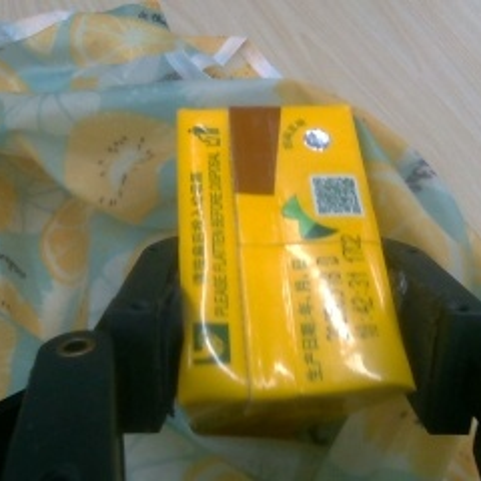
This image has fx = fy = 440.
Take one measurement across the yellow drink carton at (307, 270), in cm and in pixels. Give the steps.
Physical size ≈ 4.0 cm
Endpoints: (181, 270), (385, 270)
Apparent size = 385 − 181 = 204 px
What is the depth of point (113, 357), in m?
0.064
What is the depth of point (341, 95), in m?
0.253
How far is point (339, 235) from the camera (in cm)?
8.8
